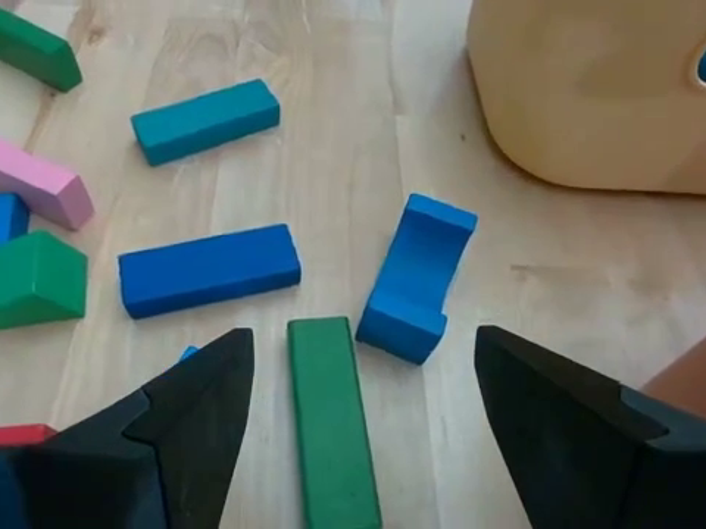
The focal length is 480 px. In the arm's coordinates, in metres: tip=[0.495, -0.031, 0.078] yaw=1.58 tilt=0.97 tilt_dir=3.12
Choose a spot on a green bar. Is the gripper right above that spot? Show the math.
Green bar: at (330, 404)
Spot straight below the gripper: (339, 428)
Offset right in the image ≈ -0.003 m
Offset up in the image ≈ 0.008 m
Image right, in the arm's axes = (cos(yaw), sin(yaw)) = (cos(1.58), sin(1.58)) = (-0.009, 1.000)
Image up, in the arm's axes = (-sin(yaw), cos(yaw)) = (-1.000, -0.009)
Move = offset right × image right + offset up × image up = -0.003 × (-0.009, 1.000) + 0.008 × (-1.000, -0.009) = (-0.008, -0.003) m
Goal = tip + move = (0.495, -0.031) + (-0.008, -0.003) = (0.487, -0.034) m
Length of the move = √((-0.008)² + (-0.003)²) = 0.009 m
Lined up (within 0.02 m)? 0.009 < 0.02, so yes
